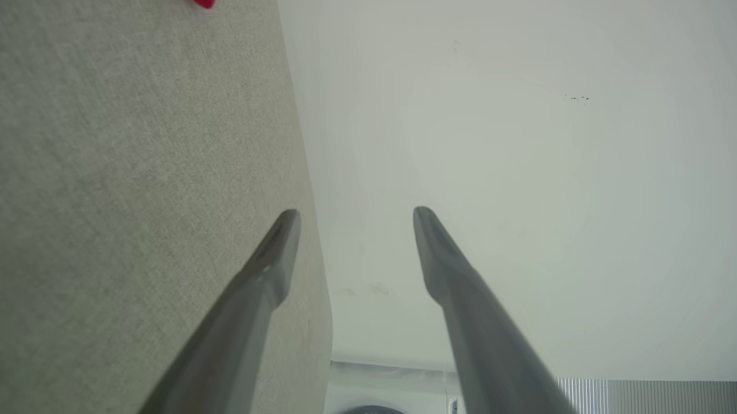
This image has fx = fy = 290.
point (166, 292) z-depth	6.0 inches
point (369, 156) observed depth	22.9 inches
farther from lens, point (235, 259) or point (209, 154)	point (235, 259)
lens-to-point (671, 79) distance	17.8 inches
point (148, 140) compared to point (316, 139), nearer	point (148, 140)
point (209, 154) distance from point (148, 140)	1.7 inches
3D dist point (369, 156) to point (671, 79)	21.5 inches
